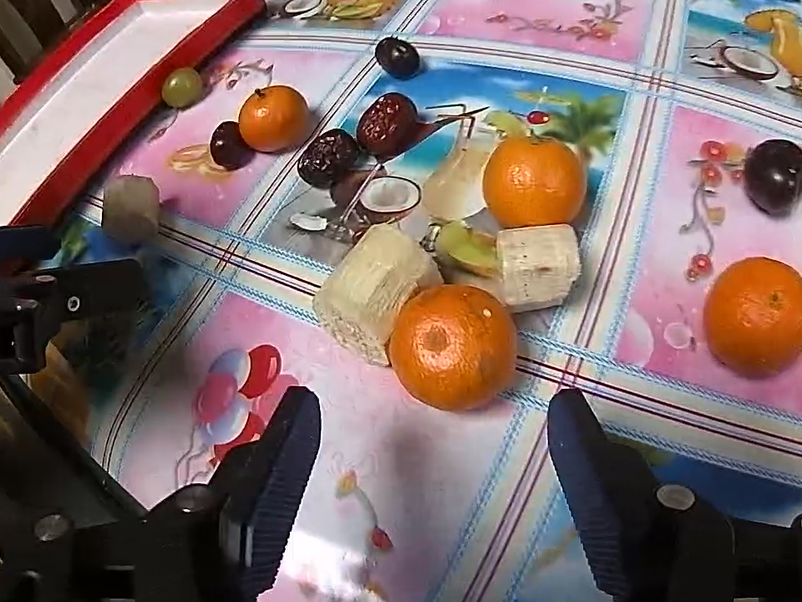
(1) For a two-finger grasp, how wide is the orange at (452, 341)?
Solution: 3.6 cm
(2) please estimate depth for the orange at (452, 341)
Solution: 13.8 cm
